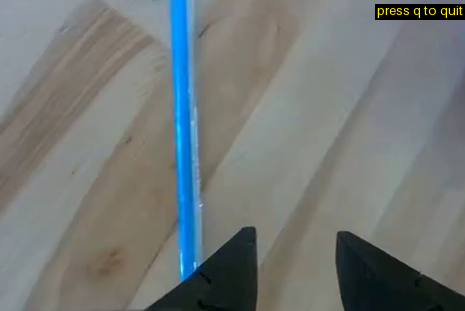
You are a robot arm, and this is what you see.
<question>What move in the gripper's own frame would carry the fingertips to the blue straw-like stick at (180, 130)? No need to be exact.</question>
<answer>left by 5 centimeters / up by 3 centimeters / forward by 6 centimeters</answer>
